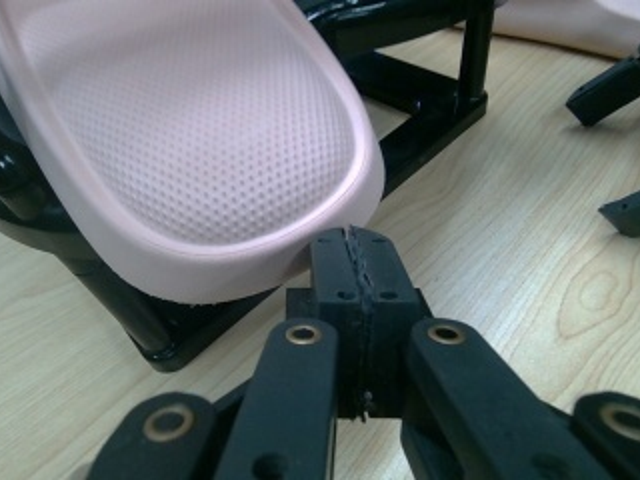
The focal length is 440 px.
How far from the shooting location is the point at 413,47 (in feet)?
1.22

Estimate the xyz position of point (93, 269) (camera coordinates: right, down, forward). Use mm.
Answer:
(-83, 11, 155)

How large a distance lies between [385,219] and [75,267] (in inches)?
6.44

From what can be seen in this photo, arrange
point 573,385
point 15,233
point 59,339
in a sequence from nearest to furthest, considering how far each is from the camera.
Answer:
point 15,233
point 573,385
point 59,339

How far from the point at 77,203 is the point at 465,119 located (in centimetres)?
25.0

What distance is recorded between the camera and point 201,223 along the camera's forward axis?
107 millimetres

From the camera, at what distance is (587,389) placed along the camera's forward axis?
18.1cm

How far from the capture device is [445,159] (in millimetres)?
280

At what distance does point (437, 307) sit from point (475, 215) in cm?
6.5

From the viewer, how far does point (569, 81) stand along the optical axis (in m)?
0.31

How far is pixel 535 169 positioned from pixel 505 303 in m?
0.10

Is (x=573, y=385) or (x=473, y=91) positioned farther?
(x=473, y=91)

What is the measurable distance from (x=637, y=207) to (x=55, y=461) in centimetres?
28.9

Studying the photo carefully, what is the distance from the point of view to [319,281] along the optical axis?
0.288ft

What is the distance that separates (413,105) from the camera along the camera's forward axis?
0.30m

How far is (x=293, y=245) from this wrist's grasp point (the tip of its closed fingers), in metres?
0.01

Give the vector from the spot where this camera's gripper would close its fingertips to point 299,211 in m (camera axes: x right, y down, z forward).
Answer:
(-0.011, -0.016, 0.006)

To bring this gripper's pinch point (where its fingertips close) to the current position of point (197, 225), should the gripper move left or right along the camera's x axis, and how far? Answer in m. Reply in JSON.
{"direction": "left", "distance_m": 0.035}

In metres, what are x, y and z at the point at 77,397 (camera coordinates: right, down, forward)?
(-0.120, 0.078, 0.209)

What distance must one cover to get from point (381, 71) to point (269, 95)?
0.709 feet

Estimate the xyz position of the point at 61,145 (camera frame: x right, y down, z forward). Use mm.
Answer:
(-66, -24, 107)

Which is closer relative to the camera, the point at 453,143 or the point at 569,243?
the point at 569,243

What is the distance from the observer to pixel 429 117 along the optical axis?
0.947 ft

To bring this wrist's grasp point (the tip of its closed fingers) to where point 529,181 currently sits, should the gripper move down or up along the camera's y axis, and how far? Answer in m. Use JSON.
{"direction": "up", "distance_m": 0.042}

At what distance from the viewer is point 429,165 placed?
0.28 m

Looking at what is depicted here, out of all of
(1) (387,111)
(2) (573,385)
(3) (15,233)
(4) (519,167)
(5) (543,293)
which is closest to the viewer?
(3) (15,233)
